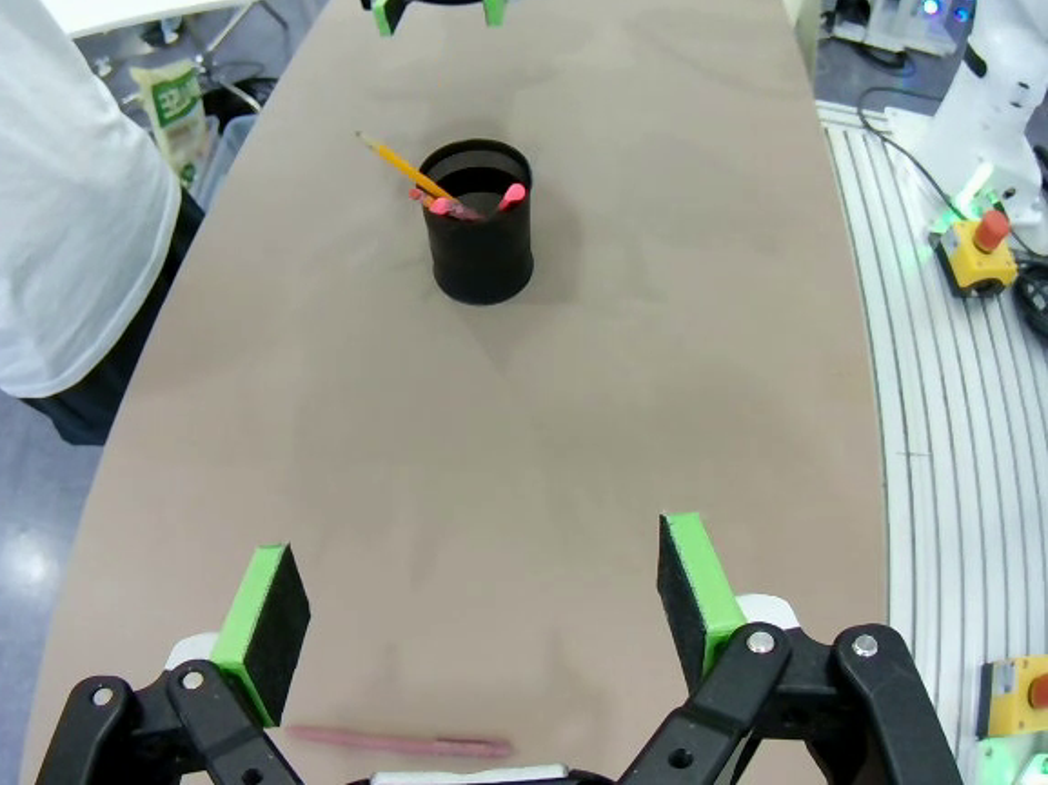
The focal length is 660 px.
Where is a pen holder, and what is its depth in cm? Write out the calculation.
Position in the image: (485, 262)
Opposite edges: (475, 140), (478, 304)
Apparent span = √((478 - 475)² + (304 - 140)²) = 164 px
Actual span ≈ 12.6 cm
Depth = focal length · actual span / apparent span = 660 · 12.6 / 164 = 50.7 cm
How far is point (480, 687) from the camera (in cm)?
38.2
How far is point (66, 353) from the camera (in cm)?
63.2
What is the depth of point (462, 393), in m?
0.484
